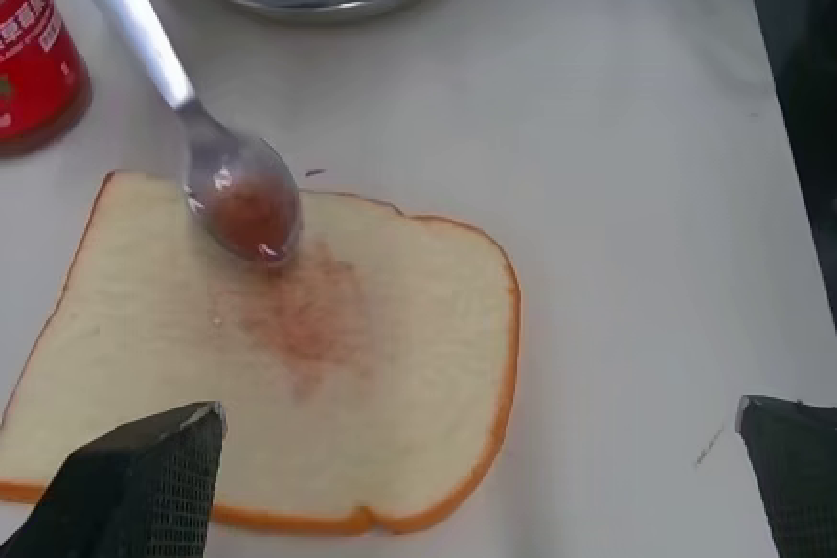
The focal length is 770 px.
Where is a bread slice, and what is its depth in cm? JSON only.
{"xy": [259, 361], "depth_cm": 21.2}
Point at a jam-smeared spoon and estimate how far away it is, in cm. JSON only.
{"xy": [223, 183], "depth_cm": 20.5}
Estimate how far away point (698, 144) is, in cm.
26.3
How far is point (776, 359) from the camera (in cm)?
22.1
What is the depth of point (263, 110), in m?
0.275
